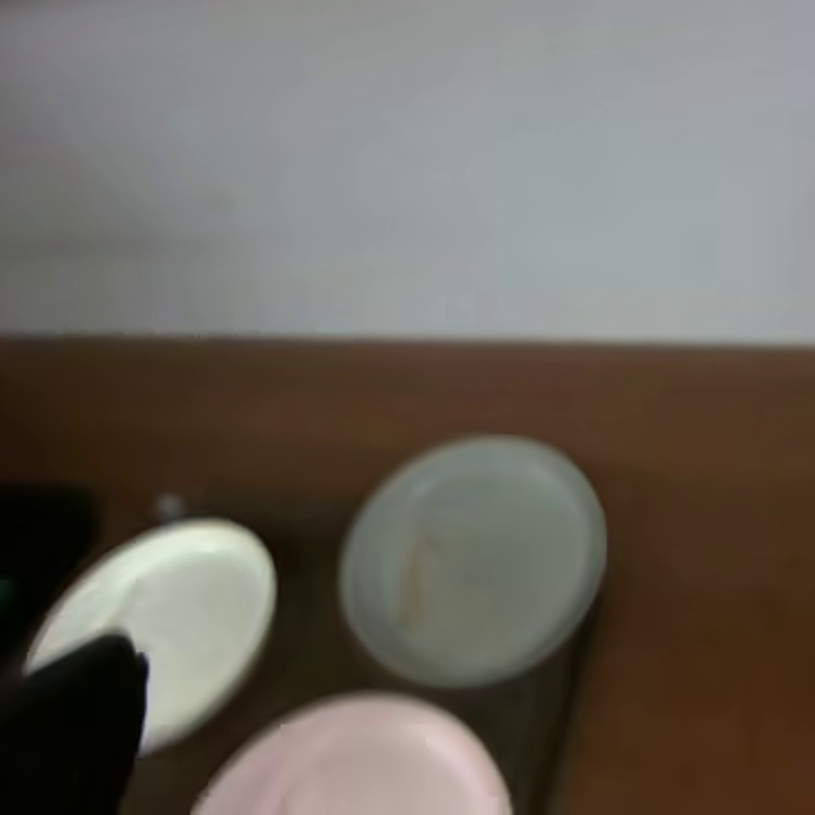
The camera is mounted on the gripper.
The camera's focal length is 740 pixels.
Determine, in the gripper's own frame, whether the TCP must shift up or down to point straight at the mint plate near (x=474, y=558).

Down.

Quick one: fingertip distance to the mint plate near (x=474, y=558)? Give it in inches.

Approx. 17 in.

